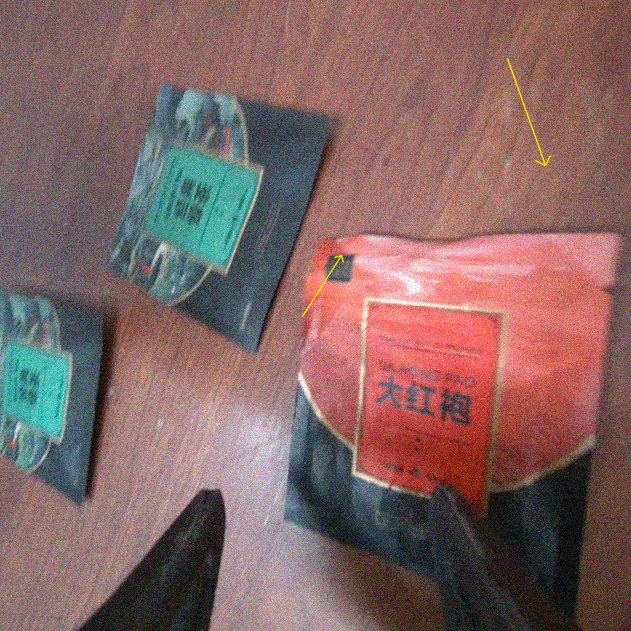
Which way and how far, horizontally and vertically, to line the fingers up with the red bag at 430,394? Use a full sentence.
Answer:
The gripper is lined up with the red bag at 430,394 once it moves 2.8 cm to the right and 2.4 cm up.
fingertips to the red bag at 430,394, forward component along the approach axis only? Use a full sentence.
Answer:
Along the gripper's pointing direction, the red bag at 430,394 lies ahead of the fingertips by 1.7 cm.
